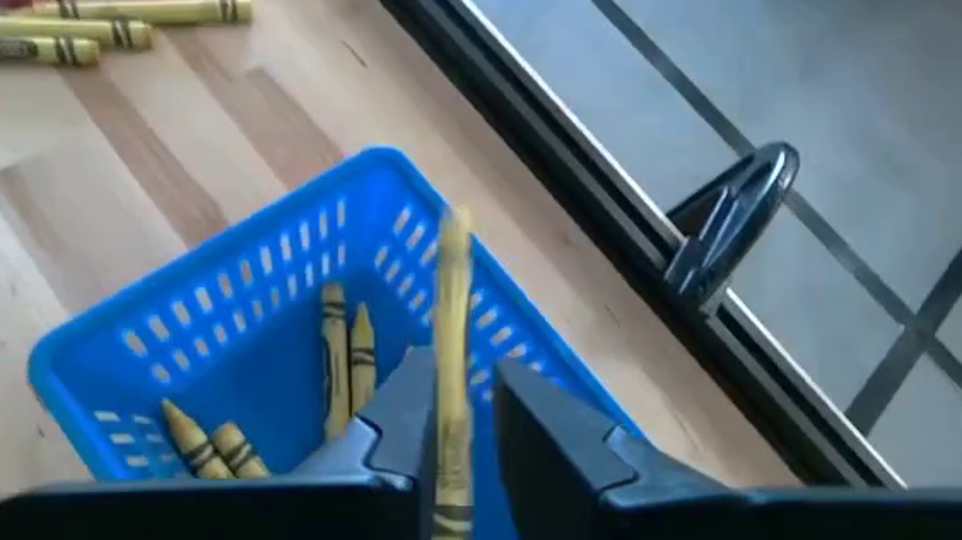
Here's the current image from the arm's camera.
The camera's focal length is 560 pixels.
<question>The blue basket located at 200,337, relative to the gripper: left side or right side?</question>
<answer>Left</answer>
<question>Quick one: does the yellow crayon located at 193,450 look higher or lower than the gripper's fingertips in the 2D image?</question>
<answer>Lower</answer>
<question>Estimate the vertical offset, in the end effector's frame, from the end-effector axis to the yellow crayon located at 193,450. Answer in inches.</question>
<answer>2.1 in down</answer>
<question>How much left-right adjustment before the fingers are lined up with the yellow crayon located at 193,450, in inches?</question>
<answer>3.3 in left</answer>
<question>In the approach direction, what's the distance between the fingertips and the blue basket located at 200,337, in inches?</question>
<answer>2.2 in</answer>
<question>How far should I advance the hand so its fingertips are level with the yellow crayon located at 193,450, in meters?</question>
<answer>0.047 m</answer>
